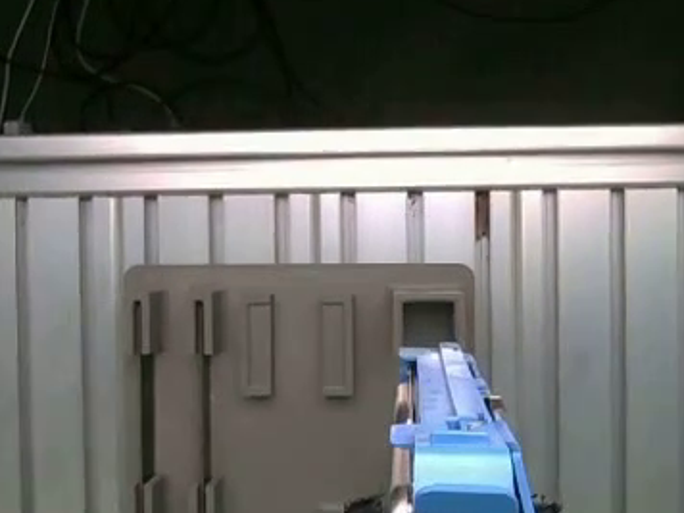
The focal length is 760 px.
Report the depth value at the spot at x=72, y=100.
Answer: 134.6cm
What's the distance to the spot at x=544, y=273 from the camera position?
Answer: 44.6cm
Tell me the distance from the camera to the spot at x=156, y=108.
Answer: 132.4cm
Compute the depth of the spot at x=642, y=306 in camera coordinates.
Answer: 44.0cm
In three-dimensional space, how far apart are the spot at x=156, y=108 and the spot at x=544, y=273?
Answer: 101.7cm
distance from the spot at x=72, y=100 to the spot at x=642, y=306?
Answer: 115.4cm
